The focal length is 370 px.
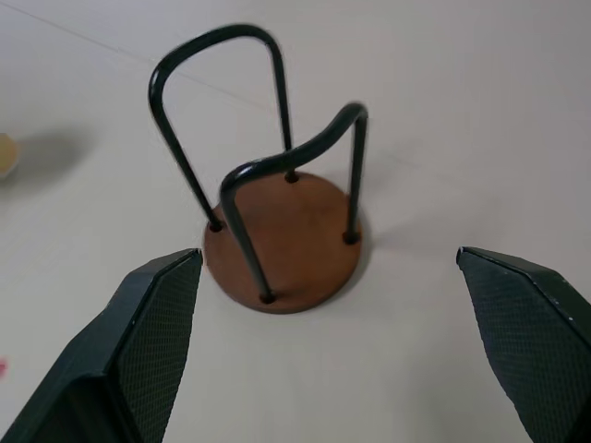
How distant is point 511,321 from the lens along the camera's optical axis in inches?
3.08

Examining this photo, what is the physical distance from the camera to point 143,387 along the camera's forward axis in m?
0.064

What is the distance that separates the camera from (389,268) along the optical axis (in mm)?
231

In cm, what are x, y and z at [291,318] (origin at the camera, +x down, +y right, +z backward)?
(5.9, 0.0, -21.9)

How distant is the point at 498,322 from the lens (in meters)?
0.083

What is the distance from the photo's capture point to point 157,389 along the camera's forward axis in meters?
0.069

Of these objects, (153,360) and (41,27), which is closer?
(153,360)

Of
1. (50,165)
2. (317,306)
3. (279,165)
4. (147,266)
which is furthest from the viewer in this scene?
(50,165)

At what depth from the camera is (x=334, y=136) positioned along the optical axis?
5.02 inches

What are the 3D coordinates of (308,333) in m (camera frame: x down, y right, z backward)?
(0.066, 0.010, -0.212)

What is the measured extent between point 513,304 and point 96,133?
13.44 inches

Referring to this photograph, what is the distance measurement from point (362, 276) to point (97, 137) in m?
0.256

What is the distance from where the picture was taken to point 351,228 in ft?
0.726

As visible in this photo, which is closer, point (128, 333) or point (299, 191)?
point (128, 333)

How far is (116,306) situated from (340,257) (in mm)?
175

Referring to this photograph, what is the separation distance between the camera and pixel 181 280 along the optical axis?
86 millimetres

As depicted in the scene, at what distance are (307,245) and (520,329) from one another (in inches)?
6.57

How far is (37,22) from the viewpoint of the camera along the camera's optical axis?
17.23 inches

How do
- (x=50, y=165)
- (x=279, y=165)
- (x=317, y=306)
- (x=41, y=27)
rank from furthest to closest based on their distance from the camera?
(x=41, y=27) → (x=50, y=165) → (x=317, y=306) → (x=279, y=165)

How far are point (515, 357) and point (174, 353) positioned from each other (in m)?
0.073

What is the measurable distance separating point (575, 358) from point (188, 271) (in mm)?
81

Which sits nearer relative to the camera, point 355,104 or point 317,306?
point 355,104

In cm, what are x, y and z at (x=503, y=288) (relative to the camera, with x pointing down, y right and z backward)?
(1.5, 4.8, -8.1)
